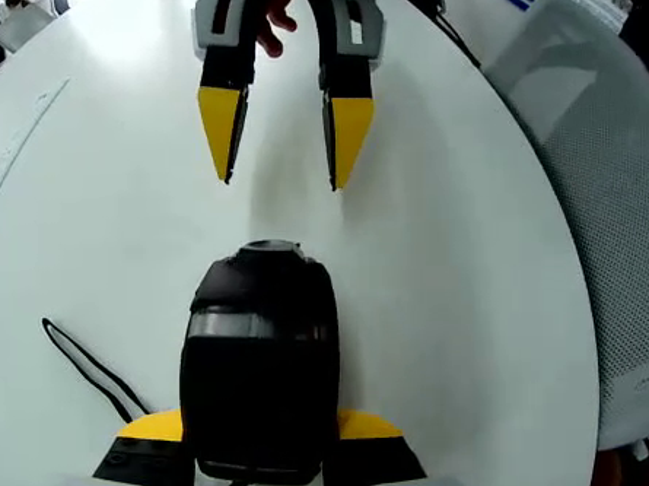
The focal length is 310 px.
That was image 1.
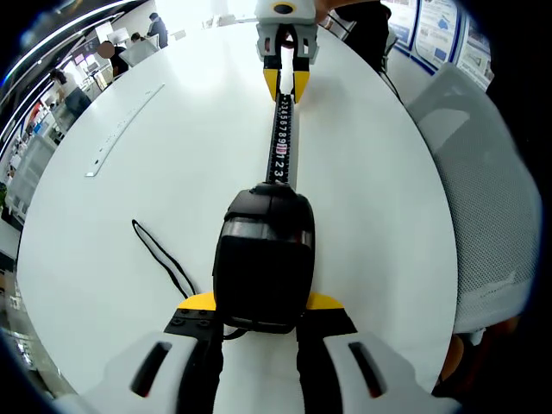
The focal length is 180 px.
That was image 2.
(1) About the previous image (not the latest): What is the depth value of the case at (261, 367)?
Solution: From the lens, the case at (261, 367) is about 6.8 cm away.
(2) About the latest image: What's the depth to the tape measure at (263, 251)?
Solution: In camera coordinates, the tape measure at (263, 251) has a depth of 7.1 cm.
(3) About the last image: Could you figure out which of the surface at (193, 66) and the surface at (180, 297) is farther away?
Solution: From the camera's viewpoint, the farther of the surface at (193, 66) and the surface at (180, 297) is the surface at (193, 66).
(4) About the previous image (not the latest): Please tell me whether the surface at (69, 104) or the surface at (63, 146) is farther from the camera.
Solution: Comparing how far the surface at (69, 104) and the surface at (63, 146) are from the camera, the farther is the surface at (69, 104).
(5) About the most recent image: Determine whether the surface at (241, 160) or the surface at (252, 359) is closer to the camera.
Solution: For the surface at (241, 160) versus the surface at (252, 359), closer to the camera is the surface at (252, 359).
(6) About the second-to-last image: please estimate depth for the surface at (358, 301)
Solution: From the lens, the surface at (358, 301) is about 16.7 cm away.
